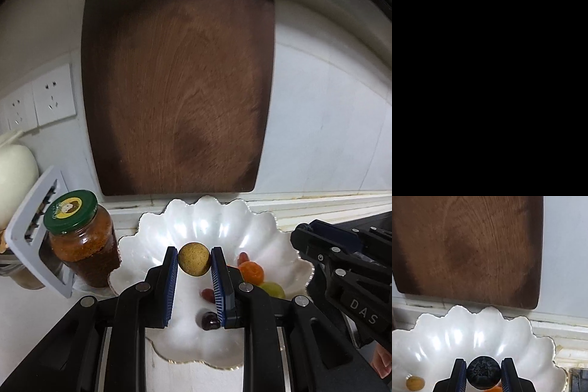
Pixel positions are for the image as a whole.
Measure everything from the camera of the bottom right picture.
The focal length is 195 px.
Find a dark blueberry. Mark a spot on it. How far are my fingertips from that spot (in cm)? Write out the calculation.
Where the fingertips would meet: at (484, 364), depth ≈ 12.9 cm
Dark blueberry: at (483, 371), depth ≈ 11.4 cm
Forward = object depth - fingertip depth = 11.4 - 12.9 = -1.5 cm
Right of the fingertips ≈ -0.1 cm
Down from the fingertips ≈ 0.0 cm
Distance = √(forward² + right² + down²) = √((-1.5)² + (-0.1)² + 0.0²) = 1.5 cm
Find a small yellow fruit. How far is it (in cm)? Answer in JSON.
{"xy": [415, 383], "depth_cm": 27.3}
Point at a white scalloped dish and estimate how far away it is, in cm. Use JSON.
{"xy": [449, 337], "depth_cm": 34.1}
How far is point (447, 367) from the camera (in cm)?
31.8
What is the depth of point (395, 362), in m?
0.293
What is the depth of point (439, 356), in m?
0.330
